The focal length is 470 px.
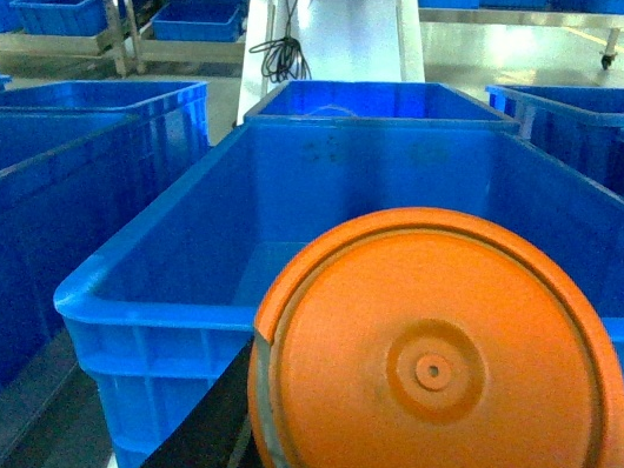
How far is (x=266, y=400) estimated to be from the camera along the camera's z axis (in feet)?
0.216

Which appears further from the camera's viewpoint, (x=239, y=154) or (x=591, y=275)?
(x=239, y=154)

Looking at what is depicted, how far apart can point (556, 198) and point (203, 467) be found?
42.2cm

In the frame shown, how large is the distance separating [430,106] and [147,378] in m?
0.926

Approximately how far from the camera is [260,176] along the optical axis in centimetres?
58.8

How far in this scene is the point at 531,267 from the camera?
0.208 ft

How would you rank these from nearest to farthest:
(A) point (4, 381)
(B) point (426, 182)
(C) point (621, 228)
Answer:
(C) point (621, 228) → (A) point (4, 381) → (B) point (426, 182)

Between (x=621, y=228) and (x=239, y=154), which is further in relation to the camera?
(x=239, y=154)

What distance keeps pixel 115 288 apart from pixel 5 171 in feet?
0.706

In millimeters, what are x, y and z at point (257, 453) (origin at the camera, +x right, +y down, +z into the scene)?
(-8, 32, 69)

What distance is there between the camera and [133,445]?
0.222 metres

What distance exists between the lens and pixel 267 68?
121.2cm

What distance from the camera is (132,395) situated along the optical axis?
0.209m

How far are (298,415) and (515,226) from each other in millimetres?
495

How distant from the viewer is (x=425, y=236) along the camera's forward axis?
0.065 metres

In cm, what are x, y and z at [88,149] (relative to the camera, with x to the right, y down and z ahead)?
(-23.0, -8.7, 49.3)

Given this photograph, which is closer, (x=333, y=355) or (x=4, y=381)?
(x=333, y=355)

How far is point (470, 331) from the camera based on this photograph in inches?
2.45

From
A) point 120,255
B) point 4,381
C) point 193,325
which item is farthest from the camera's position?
point 4,381

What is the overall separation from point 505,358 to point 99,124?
2.127ft

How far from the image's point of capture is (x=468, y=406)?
61 millimetres

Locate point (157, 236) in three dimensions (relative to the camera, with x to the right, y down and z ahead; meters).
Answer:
(-0.089, 0.002, 0.276)
